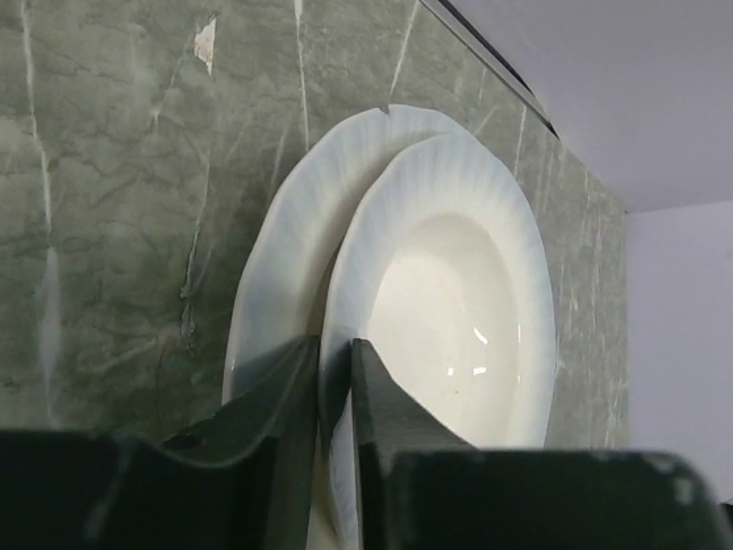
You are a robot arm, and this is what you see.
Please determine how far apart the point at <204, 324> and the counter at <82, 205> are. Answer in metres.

0.051

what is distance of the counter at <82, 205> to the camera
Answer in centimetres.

13.7

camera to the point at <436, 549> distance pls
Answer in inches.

1.2

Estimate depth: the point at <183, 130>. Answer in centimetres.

16.3

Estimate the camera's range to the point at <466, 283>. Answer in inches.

9.1

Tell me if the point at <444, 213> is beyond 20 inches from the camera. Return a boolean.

false

